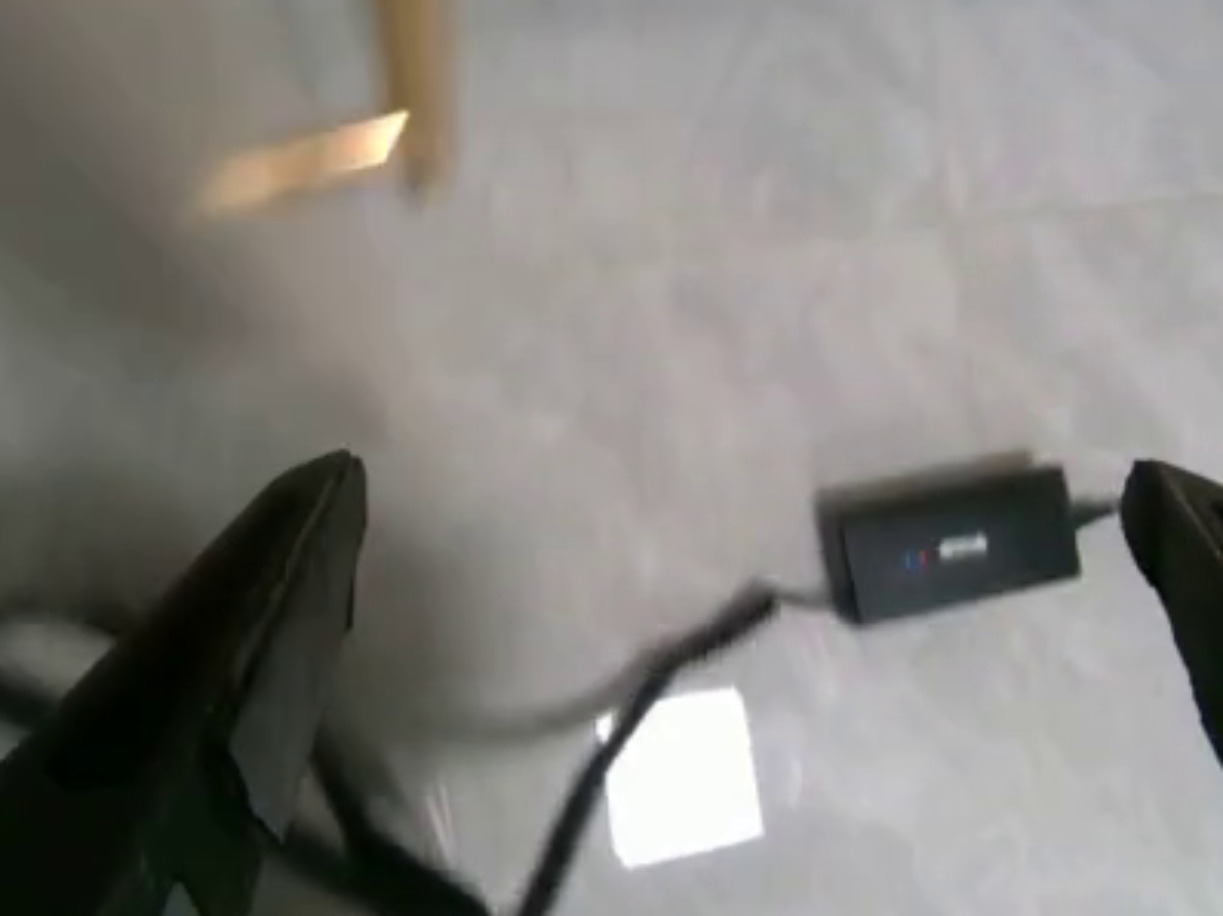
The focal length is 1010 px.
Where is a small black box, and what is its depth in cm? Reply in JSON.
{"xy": [944, 539], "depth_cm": 81.6}
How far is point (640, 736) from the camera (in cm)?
80.7
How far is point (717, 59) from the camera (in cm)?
79.4
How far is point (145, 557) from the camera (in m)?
0.725
